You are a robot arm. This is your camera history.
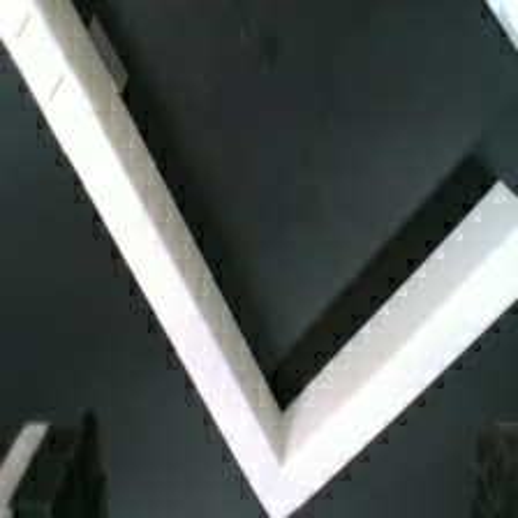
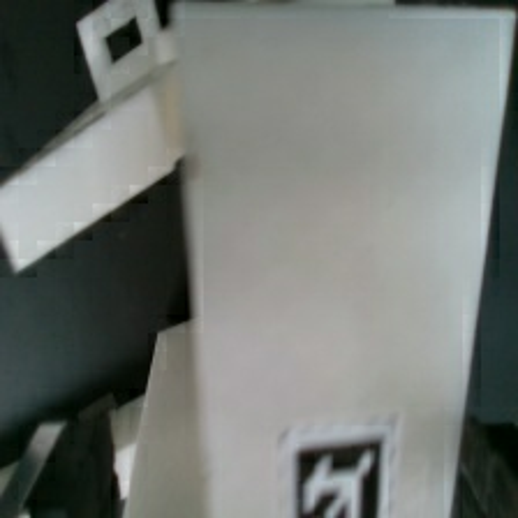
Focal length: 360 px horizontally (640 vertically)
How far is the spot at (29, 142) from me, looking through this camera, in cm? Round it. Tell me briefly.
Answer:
Estimated at 20 centimetres.
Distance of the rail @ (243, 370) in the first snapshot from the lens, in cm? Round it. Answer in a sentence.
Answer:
The rail @ (243, 370) in the first snapshot sits about 22 centimetres away.
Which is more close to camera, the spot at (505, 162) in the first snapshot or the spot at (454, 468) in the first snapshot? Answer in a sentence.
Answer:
It looks like the spot at (505, 162) in the first snapshot is nearer.
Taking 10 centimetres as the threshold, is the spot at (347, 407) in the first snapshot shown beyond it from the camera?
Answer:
Yes
